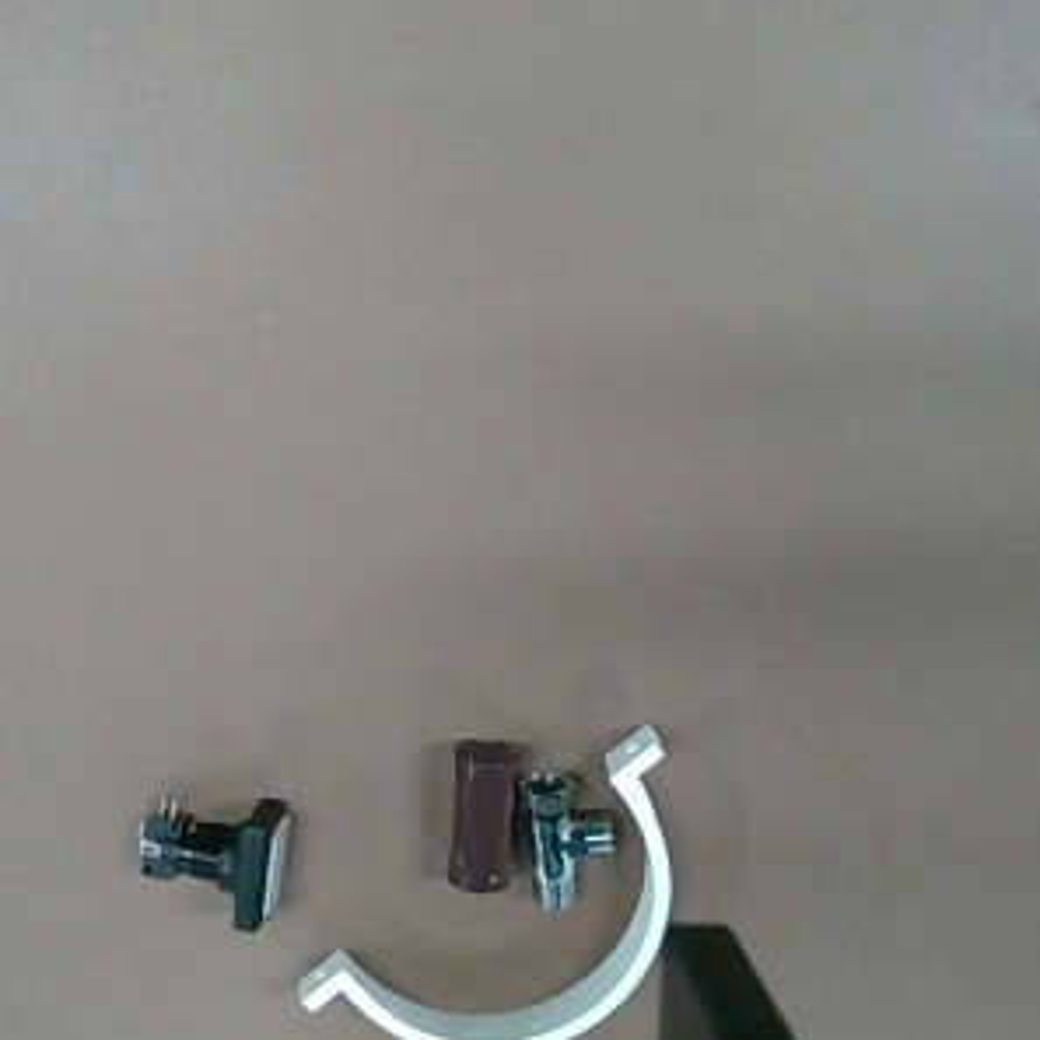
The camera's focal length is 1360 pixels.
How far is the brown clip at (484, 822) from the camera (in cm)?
59.4
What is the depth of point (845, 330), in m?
0.57
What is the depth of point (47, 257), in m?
0.57
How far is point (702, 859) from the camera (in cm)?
61.3
